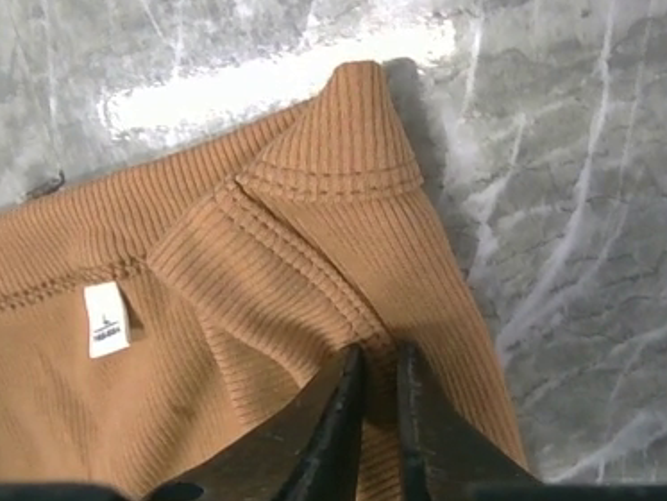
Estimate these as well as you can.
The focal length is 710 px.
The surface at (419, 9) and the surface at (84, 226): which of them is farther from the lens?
the surface at (84, 226)
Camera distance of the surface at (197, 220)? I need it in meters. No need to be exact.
0.15 m
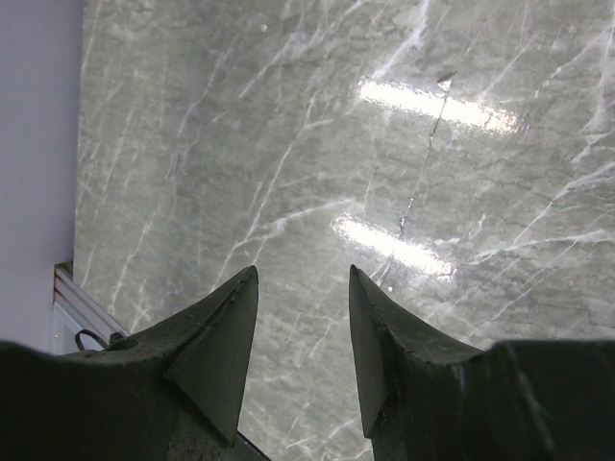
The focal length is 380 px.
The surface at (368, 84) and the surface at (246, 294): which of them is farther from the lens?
the surface at (368, 84)
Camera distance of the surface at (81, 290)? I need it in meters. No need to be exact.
0.62 m
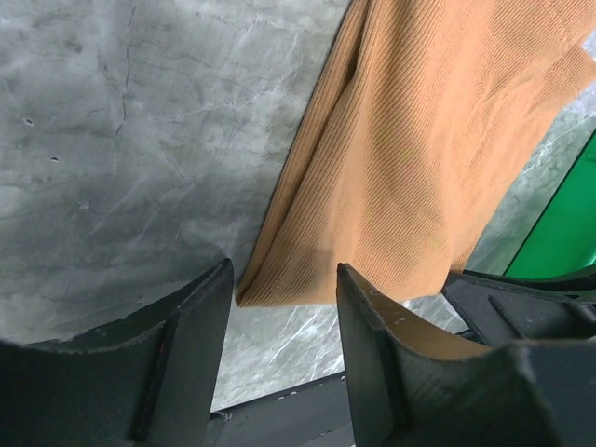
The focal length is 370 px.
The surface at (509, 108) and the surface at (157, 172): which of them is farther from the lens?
the surface at (509, 108)
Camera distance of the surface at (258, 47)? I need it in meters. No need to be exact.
0.11 m
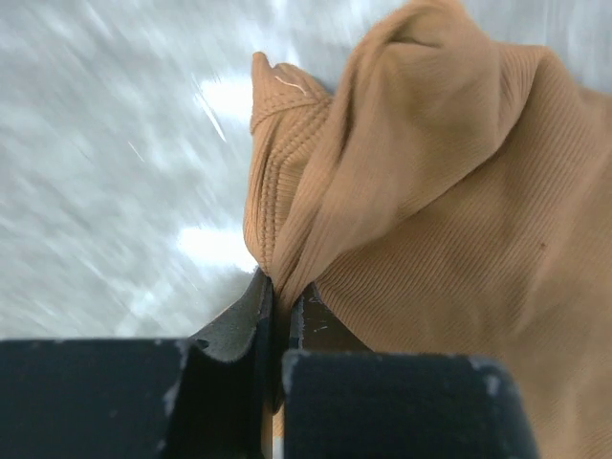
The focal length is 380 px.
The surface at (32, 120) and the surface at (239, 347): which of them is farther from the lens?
the surface at (32, 120)
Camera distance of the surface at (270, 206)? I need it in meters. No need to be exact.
0.13 m
